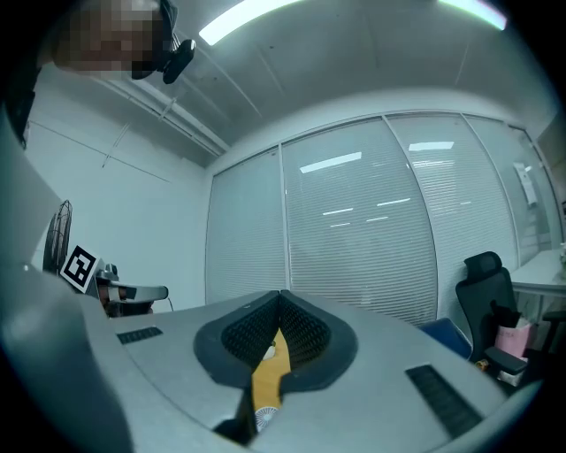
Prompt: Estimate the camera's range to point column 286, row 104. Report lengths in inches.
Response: Roughly 62.1 in from the viewpoint.

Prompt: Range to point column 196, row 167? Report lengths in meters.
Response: It's about 1.995 m away.

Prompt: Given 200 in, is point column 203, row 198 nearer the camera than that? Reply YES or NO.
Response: YES.

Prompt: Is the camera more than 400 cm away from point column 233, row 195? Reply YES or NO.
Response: NO.

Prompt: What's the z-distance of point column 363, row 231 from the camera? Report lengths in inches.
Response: That's 34.7 in.

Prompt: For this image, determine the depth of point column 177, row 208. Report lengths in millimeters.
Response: Roughly 1579 mm from the viewpoint.

